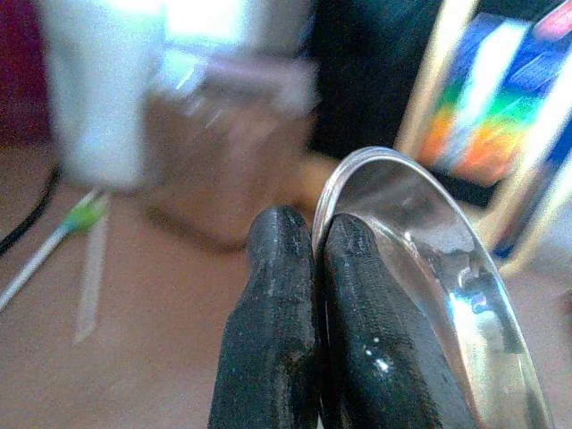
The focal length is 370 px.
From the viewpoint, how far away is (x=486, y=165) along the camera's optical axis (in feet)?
0.924

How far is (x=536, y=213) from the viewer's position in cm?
28.2

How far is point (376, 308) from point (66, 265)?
0.795 ft

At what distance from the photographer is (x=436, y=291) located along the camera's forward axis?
0.630ft

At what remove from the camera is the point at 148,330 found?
0.694 feet

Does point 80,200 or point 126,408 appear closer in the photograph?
point 126,408

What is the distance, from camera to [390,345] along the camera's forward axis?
0.056m

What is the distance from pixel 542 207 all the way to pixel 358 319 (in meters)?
0.287

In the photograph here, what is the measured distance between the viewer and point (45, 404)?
6.58 inches

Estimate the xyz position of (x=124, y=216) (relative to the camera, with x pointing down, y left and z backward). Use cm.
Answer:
(0.2, 13.6, -29.8)

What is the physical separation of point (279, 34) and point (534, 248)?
0.871 feet

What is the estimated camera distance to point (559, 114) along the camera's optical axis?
0.823 ft

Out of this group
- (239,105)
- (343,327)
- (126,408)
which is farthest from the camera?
(239,105)

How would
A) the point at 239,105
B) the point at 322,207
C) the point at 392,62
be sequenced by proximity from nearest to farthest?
1. the point at 322,207
2. the point at 239,105
3. the point at 392,62

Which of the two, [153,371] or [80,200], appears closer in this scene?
[153,371]

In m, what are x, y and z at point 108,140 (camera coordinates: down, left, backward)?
(-0.065, 0.159, -0.317)

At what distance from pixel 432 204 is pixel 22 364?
220 mm

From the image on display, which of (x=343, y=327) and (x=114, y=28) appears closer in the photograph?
(x=343, y=327)

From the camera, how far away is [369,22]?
283 millimetres

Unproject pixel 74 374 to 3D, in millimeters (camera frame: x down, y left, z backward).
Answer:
(81, 108, -181)

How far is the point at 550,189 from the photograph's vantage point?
27.2cm

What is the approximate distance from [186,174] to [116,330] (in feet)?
0.397

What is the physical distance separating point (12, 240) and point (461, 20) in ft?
1.139
